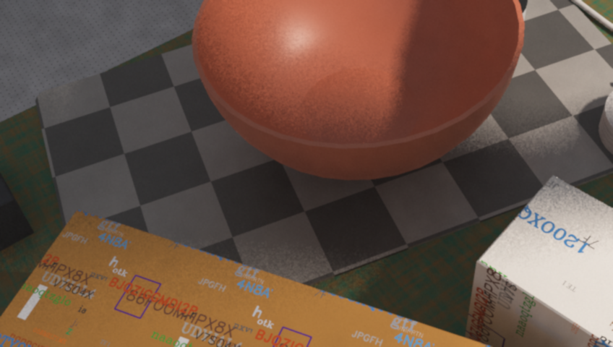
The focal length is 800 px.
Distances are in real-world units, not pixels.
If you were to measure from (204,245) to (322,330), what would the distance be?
0.137 metres

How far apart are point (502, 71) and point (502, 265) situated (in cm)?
15.4

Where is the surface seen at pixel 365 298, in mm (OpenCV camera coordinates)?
(33, 69, 446)

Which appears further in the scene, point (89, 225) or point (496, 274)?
point (89, 225)

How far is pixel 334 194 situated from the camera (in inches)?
19.29

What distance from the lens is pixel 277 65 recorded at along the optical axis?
541mm

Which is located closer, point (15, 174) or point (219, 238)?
point (219, 238)

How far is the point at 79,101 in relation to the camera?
1.833 ft

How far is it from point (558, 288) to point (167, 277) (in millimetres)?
180

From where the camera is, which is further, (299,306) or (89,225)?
(89,225)

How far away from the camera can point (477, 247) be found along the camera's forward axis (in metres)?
0.460

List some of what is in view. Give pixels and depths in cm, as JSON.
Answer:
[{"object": "bowl", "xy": [356, 77], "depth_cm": 54.5}]

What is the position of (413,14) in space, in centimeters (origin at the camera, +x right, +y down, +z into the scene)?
(7.3, -10.8, 54.3)

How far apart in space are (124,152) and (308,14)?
0.512 ft

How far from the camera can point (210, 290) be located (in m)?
0.377

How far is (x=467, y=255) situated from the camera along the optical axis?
458 mm

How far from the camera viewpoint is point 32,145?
1.769 feet

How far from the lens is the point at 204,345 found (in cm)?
35.9
